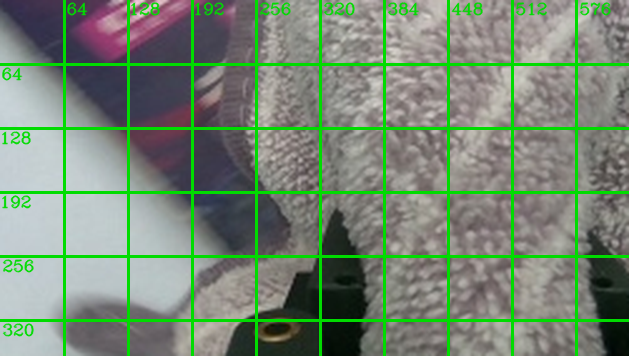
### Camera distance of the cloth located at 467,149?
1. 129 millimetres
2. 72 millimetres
2

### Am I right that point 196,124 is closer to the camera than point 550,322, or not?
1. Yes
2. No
2

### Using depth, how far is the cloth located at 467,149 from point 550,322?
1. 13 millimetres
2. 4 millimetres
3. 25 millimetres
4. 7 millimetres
3

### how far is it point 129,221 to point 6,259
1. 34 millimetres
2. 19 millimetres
1

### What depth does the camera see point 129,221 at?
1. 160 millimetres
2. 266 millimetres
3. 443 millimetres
1

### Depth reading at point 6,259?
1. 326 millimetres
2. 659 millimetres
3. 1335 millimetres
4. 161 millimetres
4

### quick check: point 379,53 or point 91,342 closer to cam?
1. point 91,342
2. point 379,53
2

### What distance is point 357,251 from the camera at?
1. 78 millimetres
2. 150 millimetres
1

